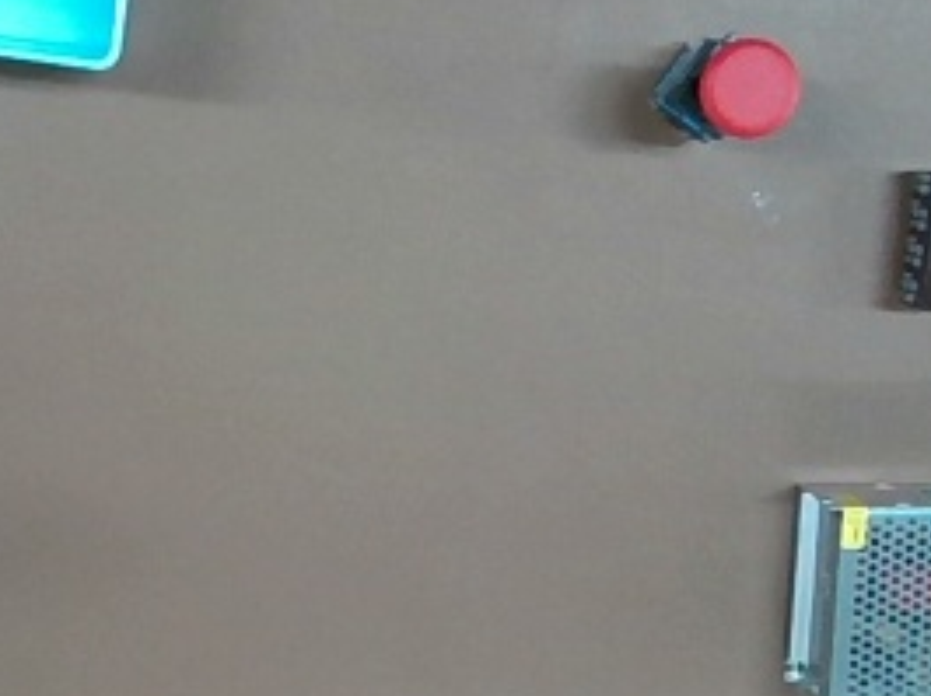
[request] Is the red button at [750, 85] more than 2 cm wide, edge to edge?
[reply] yes
